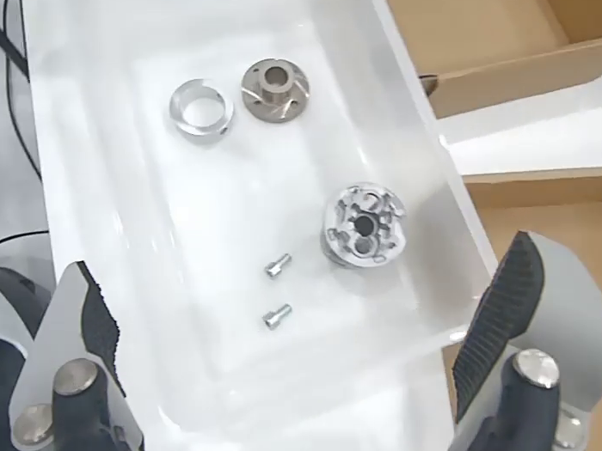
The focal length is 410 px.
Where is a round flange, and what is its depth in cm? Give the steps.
Location: (274, 87)
Edge pixels: (242, 91), (309, 91)
Apparent size = 309 − 242 = 67 px
Real size ≈ 5.5 cm
Depth = focal length × real size ÷ apparent size = 410 × 5.5 ÷ 67 = 33.7 cm
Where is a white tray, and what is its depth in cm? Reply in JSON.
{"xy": [171, 8], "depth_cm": 31.5}
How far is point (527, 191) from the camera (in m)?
0.31
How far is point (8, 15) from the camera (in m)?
1.09
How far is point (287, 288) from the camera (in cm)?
30.7
